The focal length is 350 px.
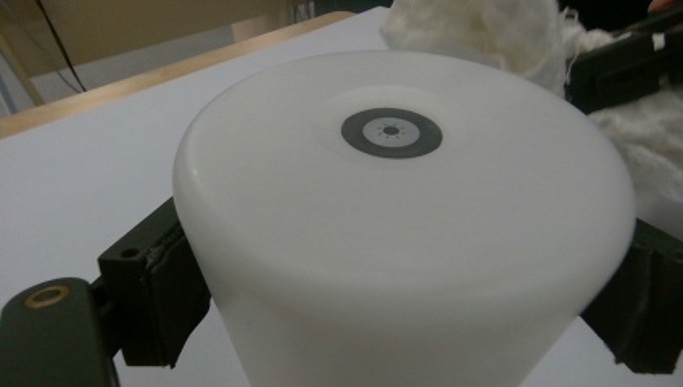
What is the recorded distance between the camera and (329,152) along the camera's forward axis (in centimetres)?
6.6

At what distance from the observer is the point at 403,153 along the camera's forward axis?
66 millimetres

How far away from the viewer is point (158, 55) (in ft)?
5.162

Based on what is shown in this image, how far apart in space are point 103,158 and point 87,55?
1.370 metres

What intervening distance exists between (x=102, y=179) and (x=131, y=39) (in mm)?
1458

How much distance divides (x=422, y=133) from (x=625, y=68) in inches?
4.61

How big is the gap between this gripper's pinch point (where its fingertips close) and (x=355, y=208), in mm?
56

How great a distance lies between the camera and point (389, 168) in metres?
0.063

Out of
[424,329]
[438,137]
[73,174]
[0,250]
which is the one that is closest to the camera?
[424,329]

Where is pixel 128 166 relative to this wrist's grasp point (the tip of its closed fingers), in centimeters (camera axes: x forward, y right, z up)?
(14.9, -17.0, 2.2)

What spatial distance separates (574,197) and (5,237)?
28.7cm

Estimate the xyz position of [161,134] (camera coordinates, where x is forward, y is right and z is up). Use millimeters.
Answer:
(292, -151, 50)

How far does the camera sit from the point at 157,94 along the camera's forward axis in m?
0.347

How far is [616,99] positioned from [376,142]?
12.8cm

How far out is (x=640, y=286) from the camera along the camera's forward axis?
6.8 centimetres

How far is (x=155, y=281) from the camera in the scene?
0.067 m

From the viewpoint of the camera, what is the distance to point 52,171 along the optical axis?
0.258 meters

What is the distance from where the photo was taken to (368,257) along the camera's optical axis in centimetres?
5.0

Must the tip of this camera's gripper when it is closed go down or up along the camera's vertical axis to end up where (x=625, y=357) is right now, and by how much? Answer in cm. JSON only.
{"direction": "down", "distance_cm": 3.3}

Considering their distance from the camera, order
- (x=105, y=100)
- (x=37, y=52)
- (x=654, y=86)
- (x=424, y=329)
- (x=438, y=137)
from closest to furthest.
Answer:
(x=424, y=329)
(x=438, y=137)
(x=654, y=86)
(x=105, y=100)
(x=37, y=52)

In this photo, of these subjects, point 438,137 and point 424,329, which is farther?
point 438,137

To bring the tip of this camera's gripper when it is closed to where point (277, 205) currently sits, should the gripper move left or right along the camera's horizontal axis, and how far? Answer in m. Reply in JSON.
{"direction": "left", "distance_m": 0.020}

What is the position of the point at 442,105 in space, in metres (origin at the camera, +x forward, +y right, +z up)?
(0.079, 0.023, 0.020)

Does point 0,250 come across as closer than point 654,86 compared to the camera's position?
No

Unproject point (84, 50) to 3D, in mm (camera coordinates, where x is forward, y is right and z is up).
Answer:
(1281, -950, 528)

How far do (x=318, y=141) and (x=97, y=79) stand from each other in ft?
5.612

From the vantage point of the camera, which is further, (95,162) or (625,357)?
(95,162)
